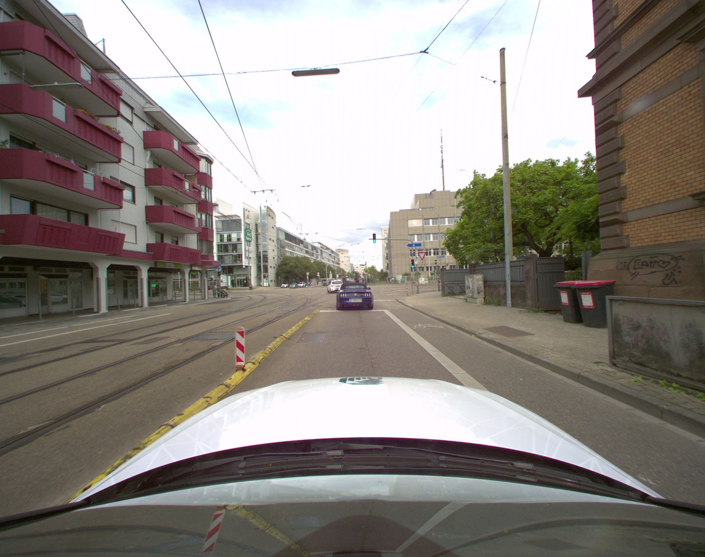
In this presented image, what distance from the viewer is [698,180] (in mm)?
4921

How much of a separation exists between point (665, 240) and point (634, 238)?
60 centimetres

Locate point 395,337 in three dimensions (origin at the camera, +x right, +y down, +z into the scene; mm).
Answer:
(988, 1554, 6908)

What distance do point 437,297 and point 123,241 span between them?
1982 cm

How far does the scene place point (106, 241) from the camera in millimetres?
14787

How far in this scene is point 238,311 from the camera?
47.5 feet

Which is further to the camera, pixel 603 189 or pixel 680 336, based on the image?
pixel 603 189

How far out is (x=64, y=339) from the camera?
811 cm

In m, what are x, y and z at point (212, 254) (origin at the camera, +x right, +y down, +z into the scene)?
(-15.13, -2.33, 27.58)

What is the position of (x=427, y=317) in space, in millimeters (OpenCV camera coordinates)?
(2787, 1588, 10469)

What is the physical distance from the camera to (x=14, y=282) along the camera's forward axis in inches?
579

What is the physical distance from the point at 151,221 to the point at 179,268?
4.74 metres

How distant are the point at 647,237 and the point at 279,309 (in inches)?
556

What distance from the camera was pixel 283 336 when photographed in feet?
22.7

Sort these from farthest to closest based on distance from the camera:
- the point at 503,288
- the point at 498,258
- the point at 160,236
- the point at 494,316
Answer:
the point at 160,236 > the point at 498,258 > the point at 503,288 > the point at 494,316

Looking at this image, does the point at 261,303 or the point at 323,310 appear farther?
the point at 261,303

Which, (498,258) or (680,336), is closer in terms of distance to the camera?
(680,336)

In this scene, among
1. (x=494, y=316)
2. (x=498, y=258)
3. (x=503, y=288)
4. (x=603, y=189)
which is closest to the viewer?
(x=603, y=189)

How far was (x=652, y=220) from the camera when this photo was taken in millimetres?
5690

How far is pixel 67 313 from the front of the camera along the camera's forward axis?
54.1ft

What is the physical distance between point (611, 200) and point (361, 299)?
29.5 ft

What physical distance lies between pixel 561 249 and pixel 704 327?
103 feet

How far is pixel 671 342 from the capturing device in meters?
3.15
